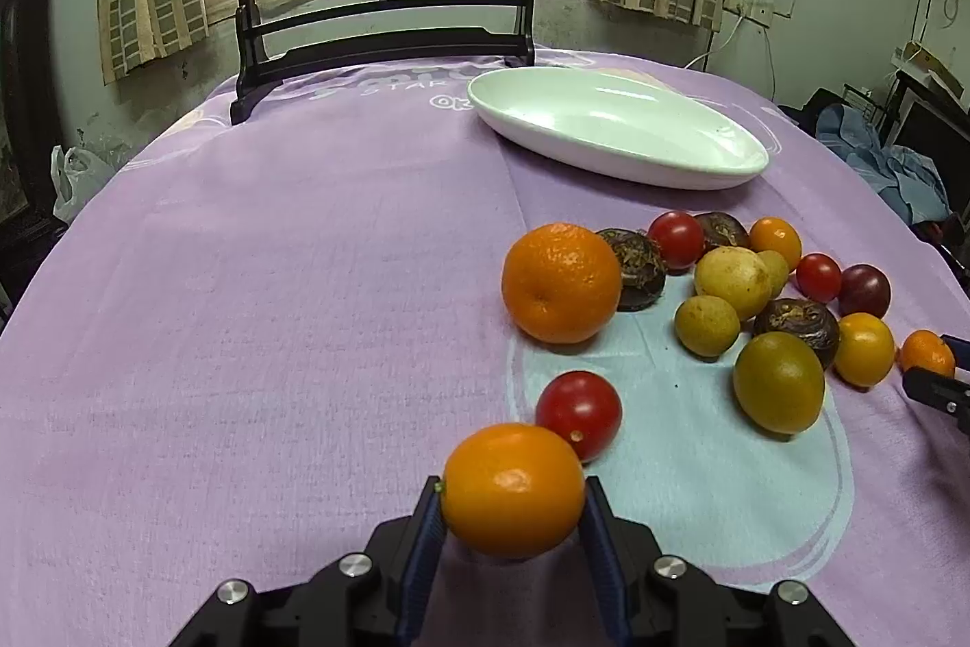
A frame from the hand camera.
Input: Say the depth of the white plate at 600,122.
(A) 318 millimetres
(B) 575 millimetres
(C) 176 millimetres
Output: (A)
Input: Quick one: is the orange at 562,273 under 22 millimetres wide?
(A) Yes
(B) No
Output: (B)
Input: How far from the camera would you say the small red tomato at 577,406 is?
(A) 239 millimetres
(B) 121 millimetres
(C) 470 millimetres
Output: (B)
